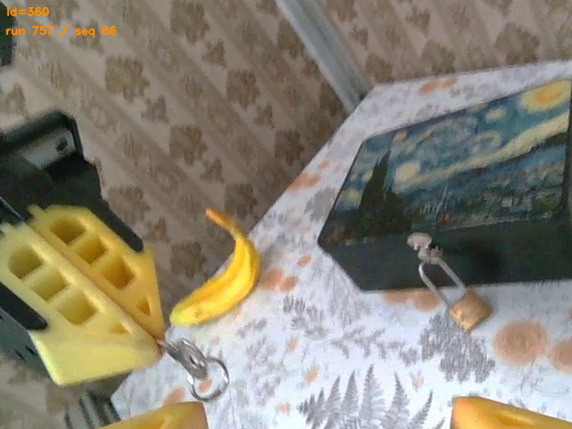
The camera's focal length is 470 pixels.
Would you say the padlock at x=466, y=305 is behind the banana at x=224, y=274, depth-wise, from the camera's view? No.
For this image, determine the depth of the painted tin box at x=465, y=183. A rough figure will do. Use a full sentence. The range from the camera to the painted tin box at x=465, y=183 is 411 mm.
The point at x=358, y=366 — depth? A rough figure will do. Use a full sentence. From the lens, the point at x=358, y=366 is about 453 mm away.
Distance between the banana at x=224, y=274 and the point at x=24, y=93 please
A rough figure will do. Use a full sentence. The banana at x=224, y=274 and the point at x=24, y=93 sit about 371 mm from each other.
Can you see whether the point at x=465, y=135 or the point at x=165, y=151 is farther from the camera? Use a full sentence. Of the point at x=465, y=135 and the point at x=165, y=151, the more distant from the viewpoint is the point at x=165, y=151.
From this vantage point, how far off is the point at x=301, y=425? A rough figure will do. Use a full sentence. From where the picture was taken, the point at x=301, y=425 is about 445 mm away.
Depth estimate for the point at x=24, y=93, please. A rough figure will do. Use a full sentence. Measured from the camera, the point at x=24, y=93 is 685 mm away.
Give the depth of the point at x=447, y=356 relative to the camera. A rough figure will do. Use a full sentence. The point at x=447, y=356 has a depth from the camera of 399 mm.
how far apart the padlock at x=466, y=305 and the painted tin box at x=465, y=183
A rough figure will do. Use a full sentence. A string stretched from the padlock at x=466, y=305 to the painted tin box at x=465, y=183 would measure 108 mm.
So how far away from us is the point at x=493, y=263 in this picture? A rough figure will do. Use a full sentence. The z-distance from the camera to the point at x=493, y=263 is 395 mm.
